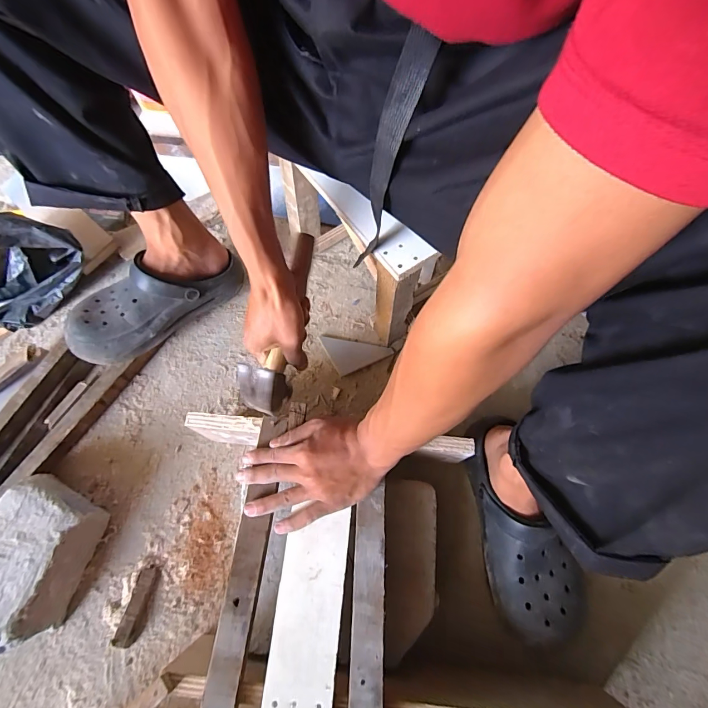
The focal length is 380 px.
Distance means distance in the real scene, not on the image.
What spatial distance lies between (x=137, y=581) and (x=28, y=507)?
6.45 inches

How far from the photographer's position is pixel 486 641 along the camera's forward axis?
1.509 ft

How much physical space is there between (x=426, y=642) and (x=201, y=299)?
1.843 ft

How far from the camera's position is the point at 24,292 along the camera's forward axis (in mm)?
619

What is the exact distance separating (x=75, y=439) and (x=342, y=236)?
550 millimetres

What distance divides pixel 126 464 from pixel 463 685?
0.525 m

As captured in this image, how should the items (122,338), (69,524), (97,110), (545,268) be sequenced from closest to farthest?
(545,268), (97,110), (69,524), (122,338)

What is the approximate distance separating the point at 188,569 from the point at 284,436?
252 millimetres

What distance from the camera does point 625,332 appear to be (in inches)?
10.17

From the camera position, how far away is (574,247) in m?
0.157

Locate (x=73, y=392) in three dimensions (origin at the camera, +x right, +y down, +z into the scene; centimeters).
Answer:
(-43.5, 6.0, 59.2)

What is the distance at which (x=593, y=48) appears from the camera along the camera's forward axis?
0.130 meters

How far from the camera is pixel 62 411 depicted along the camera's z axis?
0.582 m

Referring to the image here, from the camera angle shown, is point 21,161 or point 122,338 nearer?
point 21,161

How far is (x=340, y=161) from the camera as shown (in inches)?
15.66

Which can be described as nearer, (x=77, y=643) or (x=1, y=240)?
(x=77, y=643)

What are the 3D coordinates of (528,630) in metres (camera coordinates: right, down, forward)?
(0.197, 0.311, 0.430)

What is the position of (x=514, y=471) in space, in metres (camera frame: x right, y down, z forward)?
(0.177, 0.130, 0.422)

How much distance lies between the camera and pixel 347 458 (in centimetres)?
39.7

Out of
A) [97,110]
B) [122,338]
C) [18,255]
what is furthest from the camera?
[18,255]

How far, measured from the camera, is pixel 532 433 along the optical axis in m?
0.383

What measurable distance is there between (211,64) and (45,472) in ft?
1.864

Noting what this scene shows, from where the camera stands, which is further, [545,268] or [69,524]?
[69,524]
